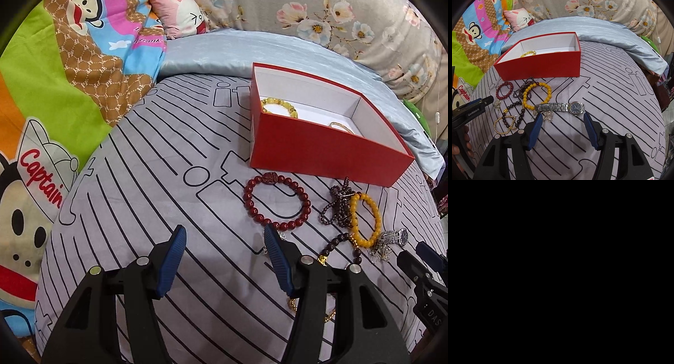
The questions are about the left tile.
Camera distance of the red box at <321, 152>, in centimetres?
roughly 14.5 centimetres
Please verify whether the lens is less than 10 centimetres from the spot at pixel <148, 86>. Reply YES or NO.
NO
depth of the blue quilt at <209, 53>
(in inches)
roughly 14.1 inches
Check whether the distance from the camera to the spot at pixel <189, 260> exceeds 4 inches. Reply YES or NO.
YES
